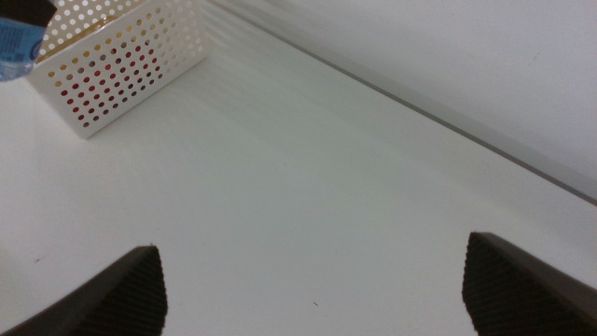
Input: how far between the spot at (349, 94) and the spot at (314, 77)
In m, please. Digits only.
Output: 0.061
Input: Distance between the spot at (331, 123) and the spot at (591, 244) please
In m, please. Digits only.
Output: 0.341
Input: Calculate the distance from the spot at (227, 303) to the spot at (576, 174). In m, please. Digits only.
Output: 0.461
